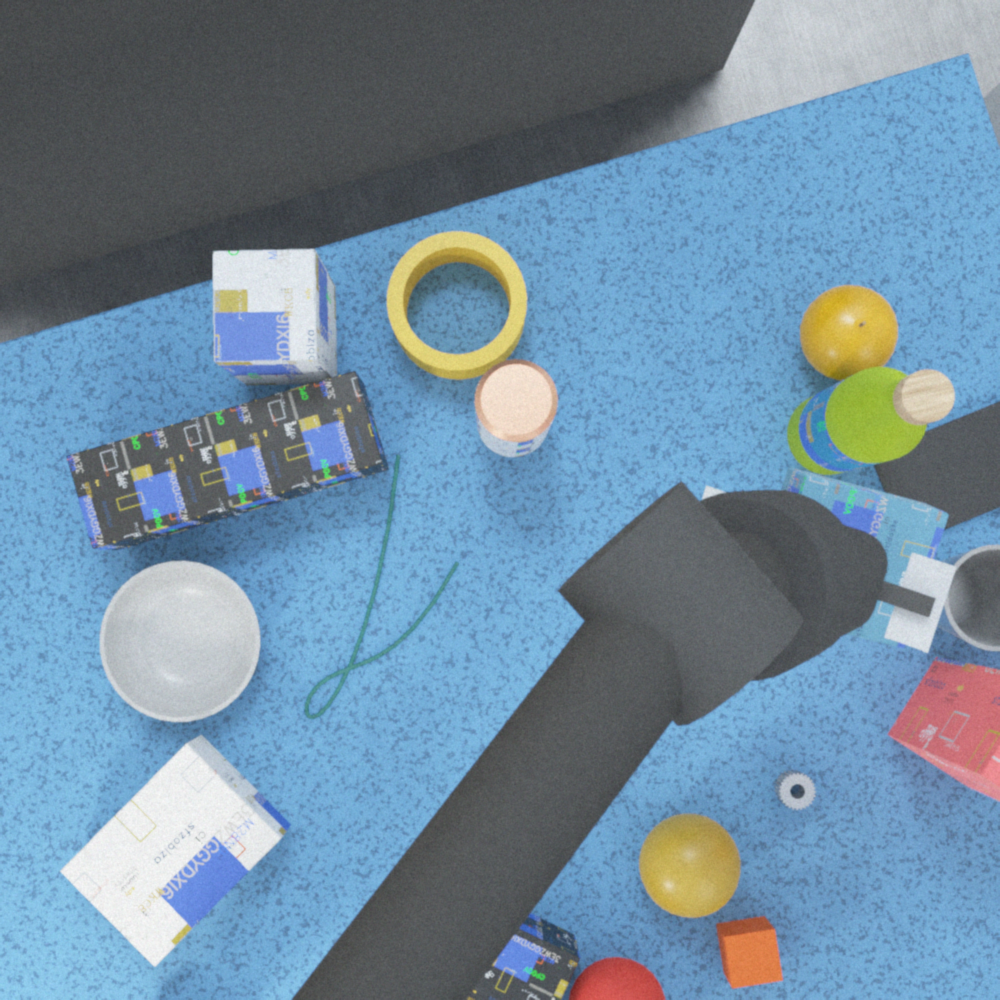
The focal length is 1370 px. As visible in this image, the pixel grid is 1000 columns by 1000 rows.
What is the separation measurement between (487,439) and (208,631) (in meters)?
0.250

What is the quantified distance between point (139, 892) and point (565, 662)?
61.1 centimetres

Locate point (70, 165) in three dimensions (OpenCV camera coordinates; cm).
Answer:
(-43.5, -33.9, 138.5)

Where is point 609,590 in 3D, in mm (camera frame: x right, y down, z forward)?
(34, 28, 426)

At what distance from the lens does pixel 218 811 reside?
0.938 m

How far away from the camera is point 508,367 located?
0.869 m

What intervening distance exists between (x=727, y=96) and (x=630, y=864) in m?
1.083

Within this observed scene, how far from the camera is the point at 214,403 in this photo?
100.1 cm

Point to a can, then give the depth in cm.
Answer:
(515, 407), 86.8 cm

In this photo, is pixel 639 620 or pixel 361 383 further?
pixel 361 383

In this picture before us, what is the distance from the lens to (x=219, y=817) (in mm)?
937

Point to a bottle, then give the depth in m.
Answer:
(867, 419), 0.834 m

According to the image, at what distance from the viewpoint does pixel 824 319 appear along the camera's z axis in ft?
3.122

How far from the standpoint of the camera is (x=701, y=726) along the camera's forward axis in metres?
0.993

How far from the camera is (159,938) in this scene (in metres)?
0.933

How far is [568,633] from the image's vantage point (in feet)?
3.265

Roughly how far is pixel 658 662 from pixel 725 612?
0.085 ft

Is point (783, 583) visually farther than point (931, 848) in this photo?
No

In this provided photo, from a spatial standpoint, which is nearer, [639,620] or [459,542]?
[639,620]
